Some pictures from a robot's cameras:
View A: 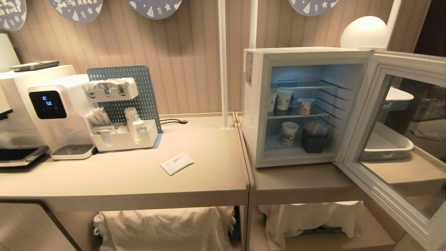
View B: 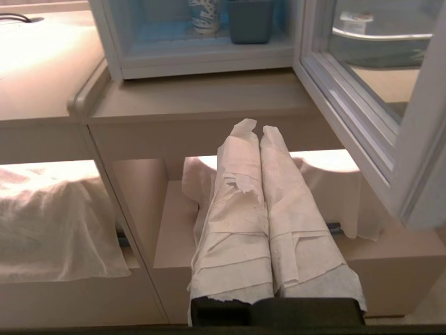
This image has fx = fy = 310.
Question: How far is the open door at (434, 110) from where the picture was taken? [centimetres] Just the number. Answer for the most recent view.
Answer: 22.9

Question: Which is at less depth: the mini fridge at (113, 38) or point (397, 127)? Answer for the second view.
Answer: point (397, 127)

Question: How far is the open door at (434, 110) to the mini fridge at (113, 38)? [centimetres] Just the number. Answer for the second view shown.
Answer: 51.1

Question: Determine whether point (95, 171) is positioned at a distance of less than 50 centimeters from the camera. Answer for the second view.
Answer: no

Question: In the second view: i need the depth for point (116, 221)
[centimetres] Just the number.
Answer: 89.4

